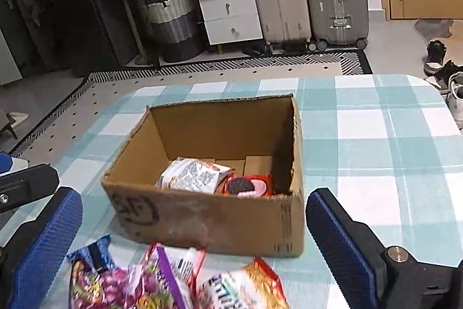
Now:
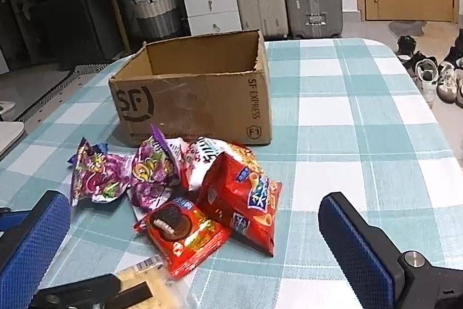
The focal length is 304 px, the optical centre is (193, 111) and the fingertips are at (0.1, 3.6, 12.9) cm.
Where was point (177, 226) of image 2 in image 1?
out of view
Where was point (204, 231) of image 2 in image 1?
out of view
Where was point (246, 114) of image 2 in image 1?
[275, 235]
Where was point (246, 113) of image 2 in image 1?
[275, 234]
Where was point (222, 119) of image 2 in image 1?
[244, 237]
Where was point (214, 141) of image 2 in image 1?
[233, 276]
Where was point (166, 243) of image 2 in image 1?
out of view
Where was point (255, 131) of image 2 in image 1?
[284, 248]
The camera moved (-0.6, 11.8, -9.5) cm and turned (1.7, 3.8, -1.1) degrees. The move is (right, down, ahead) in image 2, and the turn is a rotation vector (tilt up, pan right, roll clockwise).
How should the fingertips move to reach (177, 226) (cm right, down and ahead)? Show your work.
Same point in image 1: out of view, so can't triangulate
Estimated depth ≈ 26.1 cm
Right of the camera ≈ -1.5 cm
Down from the camera ≈ 10.3 cm
From the fingertips = (right, down, depth) - fingertips = (-1.5, 10.3, 26.1) - (0.1, 3.6, 12.9) = (-1.6, 6.7, 13.2) cm
Between the fingers? no
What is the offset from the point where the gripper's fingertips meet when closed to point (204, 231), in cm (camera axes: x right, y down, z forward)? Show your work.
Same point in image 1: out of view, so can't triangulate
Estimated depth ≈ 25.6 cm
Right of the camera ≈ 1.0 cm
Down from the camera ≈ 10.7 cm
From the fingertips = (right, down, depth) - fingertips = (1.0, 10.7, 25.6) - (0.1, 3.6, 12.9) = (0.9, 7.1, 12.7) cm
Between the fingers? no
